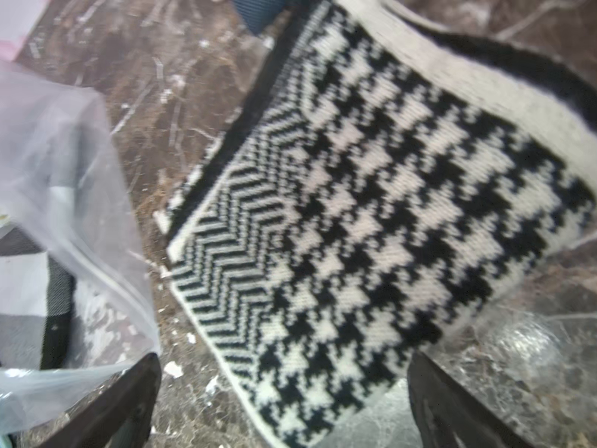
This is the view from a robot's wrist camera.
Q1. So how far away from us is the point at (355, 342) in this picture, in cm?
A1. Estimated at 13.0 cm.

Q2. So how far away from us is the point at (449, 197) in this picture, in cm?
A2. Estimated at 12.0 cm.

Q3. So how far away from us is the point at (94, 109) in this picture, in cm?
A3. Estimated at 30.6 cm.

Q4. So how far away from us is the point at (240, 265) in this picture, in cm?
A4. Estimated at 16.9 cm.

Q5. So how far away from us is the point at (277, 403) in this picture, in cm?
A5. Estimated at 14.9 cm.

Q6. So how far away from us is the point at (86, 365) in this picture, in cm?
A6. Estimated at 28.8 cm.

